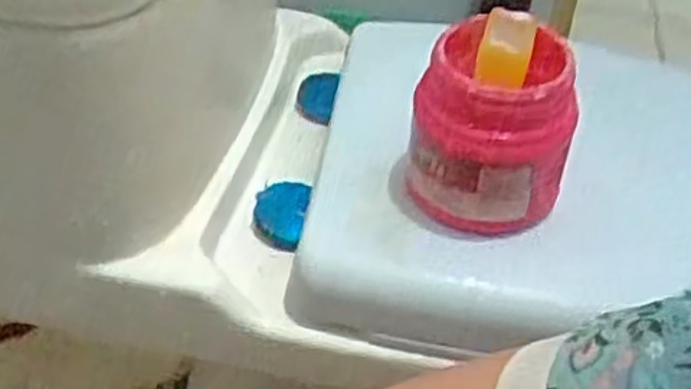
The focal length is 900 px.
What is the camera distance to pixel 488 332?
575 mm

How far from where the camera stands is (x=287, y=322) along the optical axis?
0.590 m

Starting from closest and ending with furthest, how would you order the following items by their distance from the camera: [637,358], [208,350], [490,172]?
[637,358]
[490,172]
[208,350]

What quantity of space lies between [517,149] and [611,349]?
226 millimetres

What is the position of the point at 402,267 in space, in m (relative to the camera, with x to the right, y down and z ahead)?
(0.036, 0.046, 0.571)

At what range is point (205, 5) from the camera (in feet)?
2.488

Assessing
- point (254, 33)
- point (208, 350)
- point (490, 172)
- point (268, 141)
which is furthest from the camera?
point (254, 33)

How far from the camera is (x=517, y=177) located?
0.546 metres

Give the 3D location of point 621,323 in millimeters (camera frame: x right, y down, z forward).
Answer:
(99, 47, 330)

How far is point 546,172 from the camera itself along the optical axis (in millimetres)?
547

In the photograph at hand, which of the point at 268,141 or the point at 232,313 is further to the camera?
the point at 268,141

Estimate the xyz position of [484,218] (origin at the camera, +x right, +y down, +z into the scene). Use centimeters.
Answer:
(8.6, 1.5, 56.5)

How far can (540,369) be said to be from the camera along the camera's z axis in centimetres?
33.7

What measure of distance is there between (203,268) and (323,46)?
310mm

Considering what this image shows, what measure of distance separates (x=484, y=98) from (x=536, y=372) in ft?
0.694

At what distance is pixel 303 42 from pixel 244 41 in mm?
61

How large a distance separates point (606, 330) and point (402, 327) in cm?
25.3

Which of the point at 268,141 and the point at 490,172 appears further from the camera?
the point at 268,141

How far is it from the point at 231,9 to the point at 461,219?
0.325 m

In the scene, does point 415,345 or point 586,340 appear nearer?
point 586,340

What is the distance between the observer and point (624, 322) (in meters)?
0.330

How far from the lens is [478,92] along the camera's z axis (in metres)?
0.511

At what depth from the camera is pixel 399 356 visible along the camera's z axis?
1.920ft
